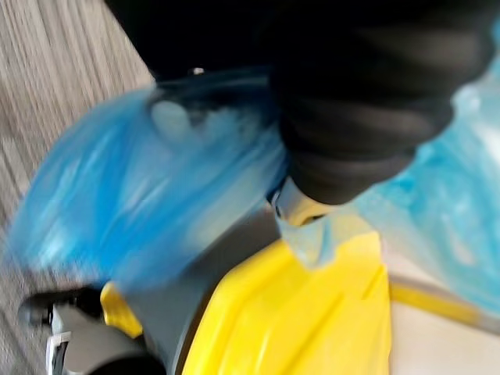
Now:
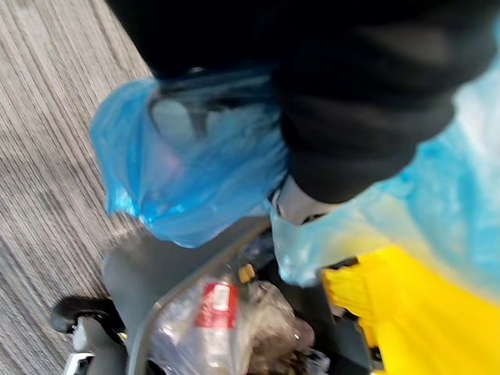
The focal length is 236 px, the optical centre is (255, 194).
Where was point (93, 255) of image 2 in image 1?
hidden
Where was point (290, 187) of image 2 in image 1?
on the gripper
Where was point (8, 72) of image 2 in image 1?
[67, 49]
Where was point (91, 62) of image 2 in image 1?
hidden
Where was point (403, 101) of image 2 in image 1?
on the gripper
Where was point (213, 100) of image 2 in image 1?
on the gripper
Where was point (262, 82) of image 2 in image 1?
on the gripper
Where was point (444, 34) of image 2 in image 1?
on the gripper
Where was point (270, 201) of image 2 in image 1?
on the gripper
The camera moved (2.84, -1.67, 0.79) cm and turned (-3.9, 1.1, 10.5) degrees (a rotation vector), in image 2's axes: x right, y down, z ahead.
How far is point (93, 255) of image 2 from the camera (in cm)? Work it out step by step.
Same point in image 1: hidden, so can't triangulate
Depth by eye ≈ 47.9 cm
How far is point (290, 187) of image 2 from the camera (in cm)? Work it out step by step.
Same point in image 1: it moves with the camera, so can't triangulate
Depth by eye ≈ 9.0 cm
